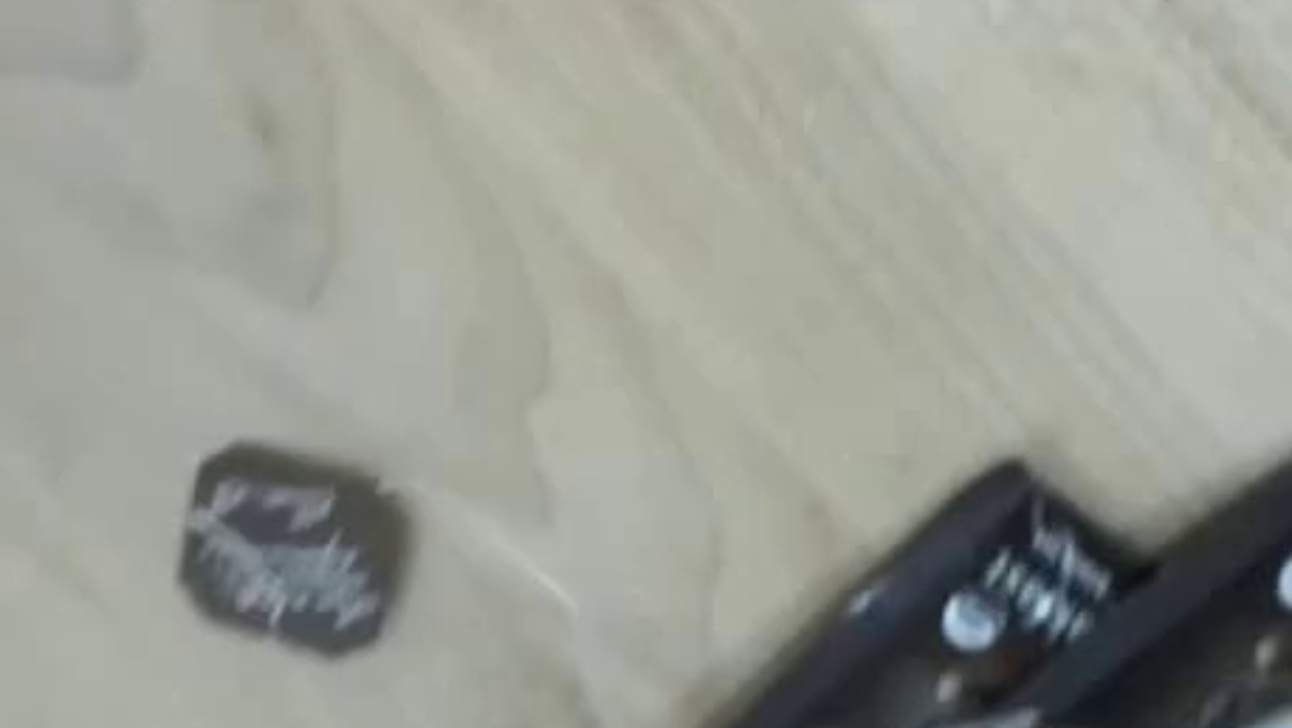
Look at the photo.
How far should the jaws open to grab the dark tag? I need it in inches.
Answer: 1.1 inches
